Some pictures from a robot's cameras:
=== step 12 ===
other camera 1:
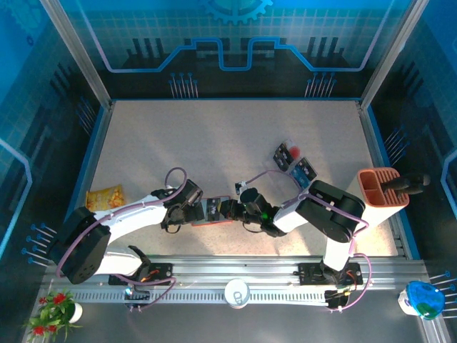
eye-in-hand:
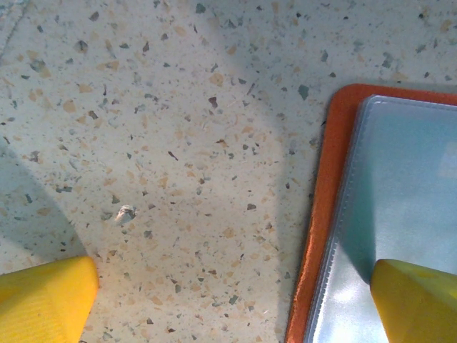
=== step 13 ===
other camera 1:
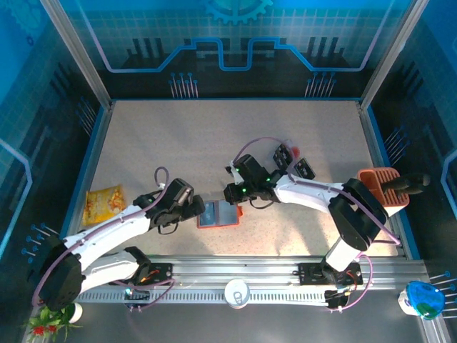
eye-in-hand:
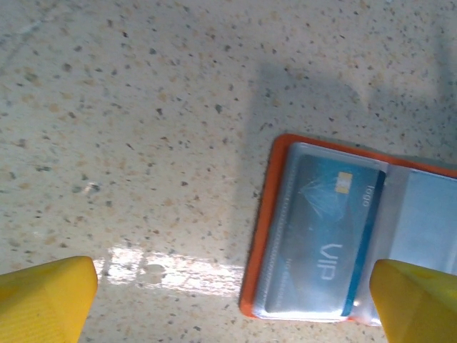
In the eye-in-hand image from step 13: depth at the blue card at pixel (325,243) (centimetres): 14.8
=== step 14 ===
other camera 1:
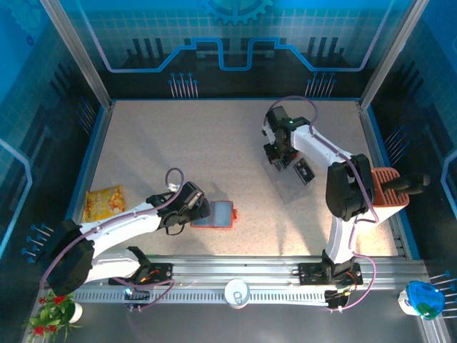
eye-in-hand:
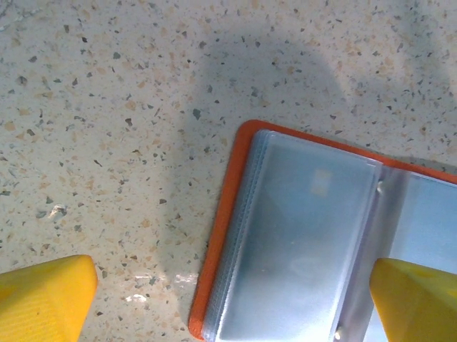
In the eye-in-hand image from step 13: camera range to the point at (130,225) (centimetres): 13.1
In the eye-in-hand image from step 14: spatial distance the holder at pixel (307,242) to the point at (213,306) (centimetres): 4.9
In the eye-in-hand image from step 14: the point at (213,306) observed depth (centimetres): 11.9
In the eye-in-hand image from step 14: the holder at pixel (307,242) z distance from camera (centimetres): 12.0
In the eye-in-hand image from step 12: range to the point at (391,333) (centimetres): 8.3
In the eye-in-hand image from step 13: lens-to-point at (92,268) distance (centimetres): 9.2
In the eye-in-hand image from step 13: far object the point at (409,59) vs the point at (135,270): point at (409,59)
